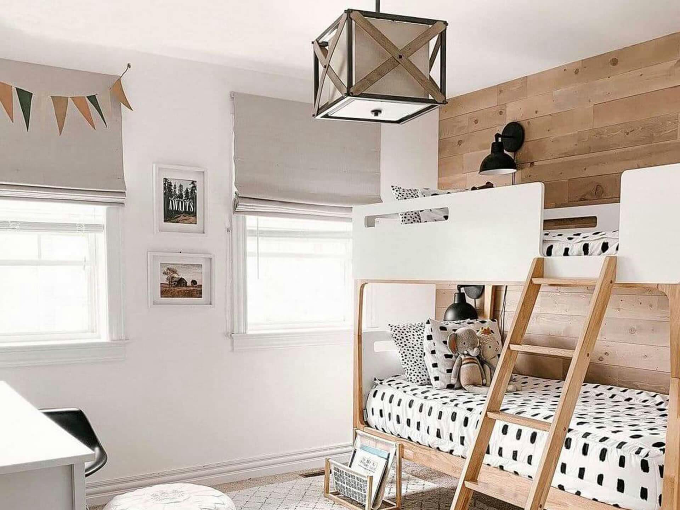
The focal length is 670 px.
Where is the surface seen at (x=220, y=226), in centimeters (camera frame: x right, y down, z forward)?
(-69, -16, 390)

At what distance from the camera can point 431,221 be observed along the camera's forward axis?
135 inches

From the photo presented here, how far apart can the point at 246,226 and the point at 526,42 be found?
1.86m

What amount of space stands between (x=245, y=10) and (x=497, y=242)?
1524mm

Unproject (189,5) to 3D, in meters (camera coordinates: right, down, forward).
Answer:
(-0.67, -1.10, 2.97)

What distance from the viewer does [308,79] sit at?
13.8 ft

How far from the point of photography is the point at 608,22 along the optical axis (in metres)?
3.15

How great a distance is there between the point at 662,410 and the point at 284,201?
7.57 feet

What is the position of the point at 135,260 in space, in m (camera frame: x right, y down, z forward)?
(-1.11, 0.03, 3.65)

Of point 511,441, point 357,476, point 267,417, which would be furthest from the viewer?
point 267,417

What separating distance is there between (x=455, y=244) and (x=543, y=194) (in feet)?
1.83

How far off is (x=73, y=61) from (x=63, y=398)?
5.74 ft

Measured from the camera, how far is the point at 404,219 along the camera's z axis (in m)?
3.51

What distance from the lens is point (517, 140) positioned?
4.08m

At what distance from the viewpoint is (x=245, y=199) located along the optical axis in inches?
155

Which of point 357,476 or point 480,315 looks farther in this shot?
point 480,315

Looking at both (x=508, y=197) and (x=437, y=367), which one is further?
(x=437, y=367)

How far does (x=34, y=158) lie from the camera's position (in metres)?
3.35

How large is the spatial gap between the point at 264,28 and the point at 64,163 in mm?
1222

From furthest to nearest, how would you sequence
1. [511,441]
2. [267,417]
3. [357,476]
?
1. [267,417]
2. [357,476]
3. [511,441]

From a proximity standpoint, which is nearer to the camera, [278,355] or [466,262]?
[466,262]

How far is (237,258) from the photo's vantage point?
155 inches

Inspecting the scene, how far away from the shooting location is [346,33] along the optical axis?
2.12m
